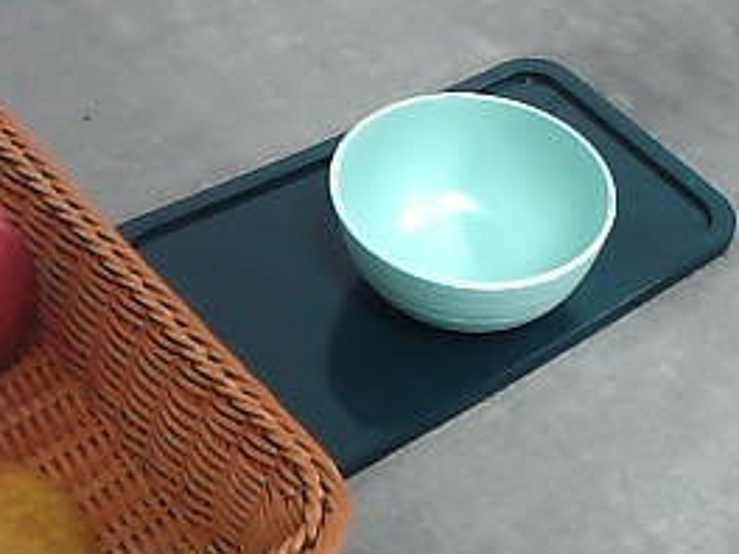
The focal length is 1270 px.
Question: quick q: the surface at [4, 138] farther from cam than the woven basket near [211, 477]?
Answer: yep

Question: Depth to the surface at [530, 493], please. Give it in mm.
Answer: 501 millimetres or so.

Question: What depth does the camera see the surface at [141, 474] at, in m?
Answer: 0.492 metres from the camera.

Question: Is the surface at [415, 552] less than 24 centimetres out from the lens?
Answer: nope

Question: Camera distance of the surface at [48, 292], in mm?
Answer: It's roughly 528 millimetres from the lens.

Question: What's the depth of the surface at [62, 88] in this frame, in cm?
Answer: Roughly 66.3 centimetres from the viewpoint.

